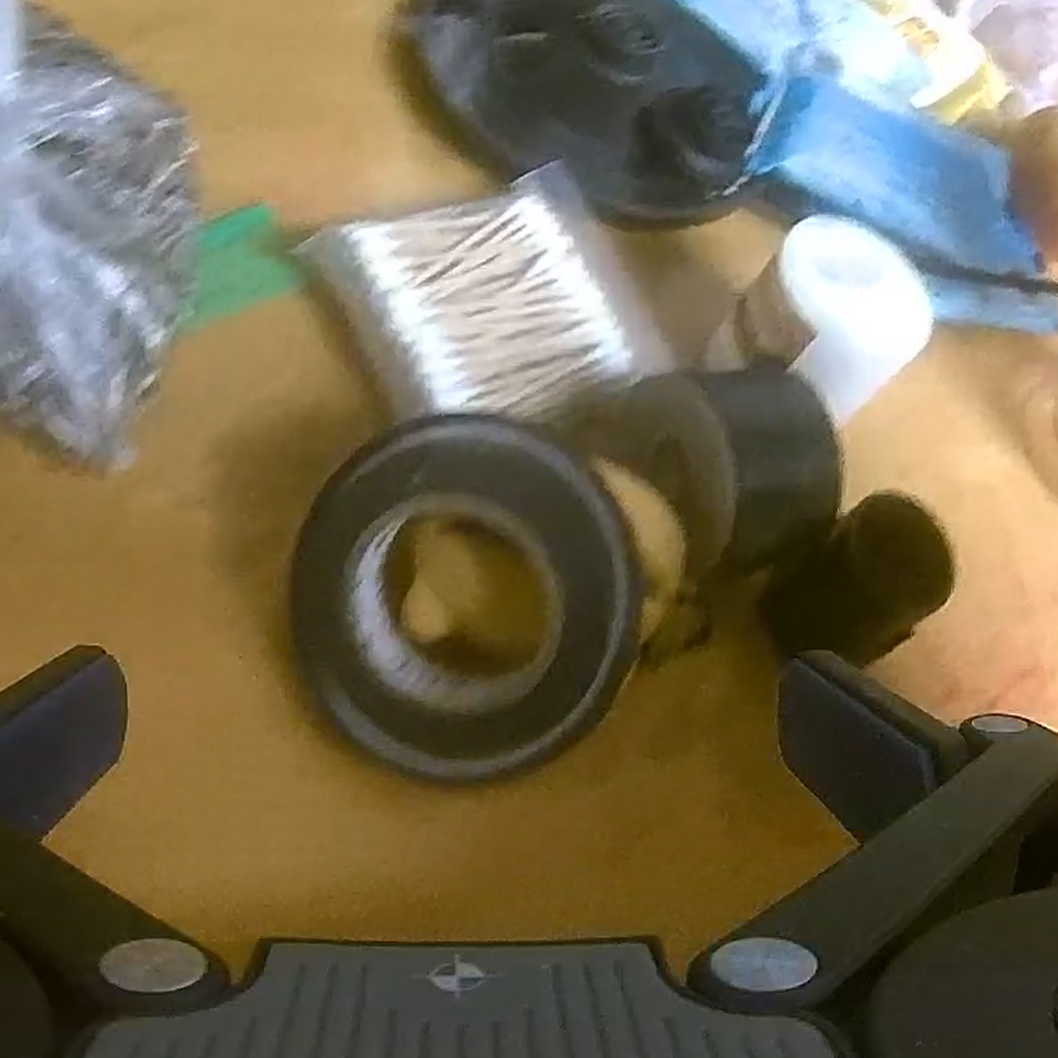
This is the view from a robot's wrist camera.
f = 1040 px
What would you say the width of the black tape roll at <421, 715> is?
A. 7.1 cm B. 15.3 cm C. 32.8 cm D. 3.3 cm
A
